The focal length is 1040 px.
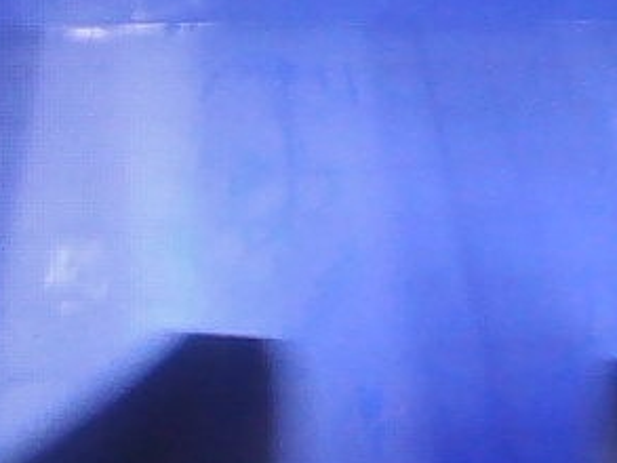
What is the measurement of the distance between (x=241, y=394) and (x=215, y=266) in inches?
10.80

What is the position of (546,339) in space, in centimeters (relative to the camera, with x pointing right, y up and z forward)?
(8.2, -3.8, 36.0)

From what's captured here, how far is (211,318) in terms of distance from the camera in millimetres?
364

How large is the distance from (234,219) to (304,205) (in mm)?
27

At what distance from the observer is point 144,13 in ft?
1.484

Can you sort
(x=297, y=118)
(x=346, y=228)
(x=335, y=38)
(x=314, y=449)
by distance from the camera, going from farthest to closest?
(x=335, y=38), (x=297, y=118), (x=346, y=228), (x=314, y=449)

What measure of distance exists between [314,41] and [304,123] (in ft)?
0.171

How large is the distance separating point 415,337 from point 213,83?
0.483ft

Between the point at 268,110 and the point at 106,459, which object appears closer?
the point at 106,459

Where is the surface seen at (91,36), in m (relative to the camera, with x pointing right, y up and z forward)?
(-0.092, 0.083, 0.453)

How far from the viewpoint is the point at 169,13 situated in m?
0.453

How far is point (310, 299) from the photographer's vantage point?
370 millimetres

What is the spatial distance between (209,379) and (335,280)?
273mm

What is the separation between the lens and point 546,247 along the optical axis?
0.387 meters

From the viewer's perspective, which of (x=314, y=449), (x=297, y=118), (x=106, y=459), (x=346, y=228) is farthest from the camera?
(x=297, y=118)

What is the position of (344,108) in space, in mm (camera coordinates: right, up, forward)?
(14, 51, 432)

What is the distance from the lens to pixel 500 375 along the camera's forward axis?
13.80 inches

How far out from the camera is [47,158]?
408 millimetres

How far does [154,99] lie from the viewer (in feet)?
1.413

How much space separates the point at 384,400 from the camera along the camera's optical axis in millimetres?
345

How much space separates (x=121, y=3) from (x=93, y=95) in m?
0.045

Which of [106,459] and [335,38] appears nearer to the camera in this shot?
[106,459]

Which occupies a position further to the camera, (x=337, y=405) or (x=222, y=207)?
(x=222, y=207)
